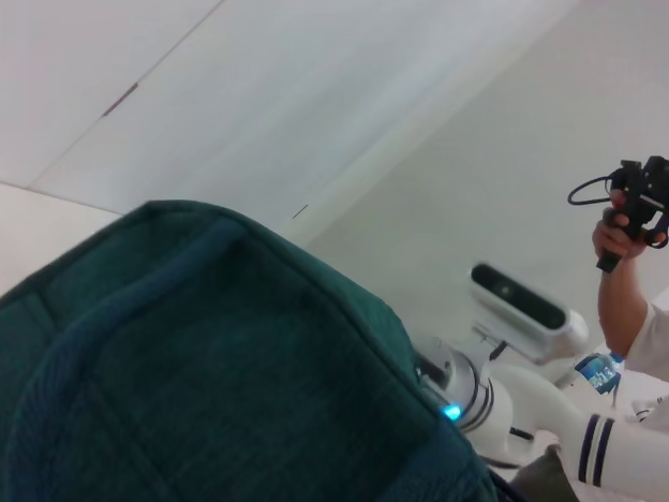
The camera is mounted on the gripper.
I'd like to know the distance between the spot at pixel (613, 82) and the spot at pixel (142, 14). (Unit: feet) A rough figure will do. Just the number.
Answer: 4
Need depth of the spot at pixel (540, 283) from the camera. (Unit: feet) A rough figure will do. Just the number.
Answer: 5
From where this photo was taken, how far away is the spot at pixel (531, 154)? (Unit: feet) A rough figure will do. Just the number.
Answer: 5
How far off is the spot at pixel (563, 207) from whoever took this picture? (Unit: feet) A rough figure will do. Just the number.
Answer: 5
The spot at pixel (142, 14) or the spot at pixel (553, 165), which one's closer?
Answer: spot at pixel (142, 14)
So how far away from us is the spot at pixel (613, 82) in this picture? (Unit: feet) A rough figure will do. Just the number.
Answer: 5
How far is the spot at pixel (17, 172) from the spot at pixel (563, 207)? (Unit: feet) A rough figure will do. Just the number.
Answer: 4
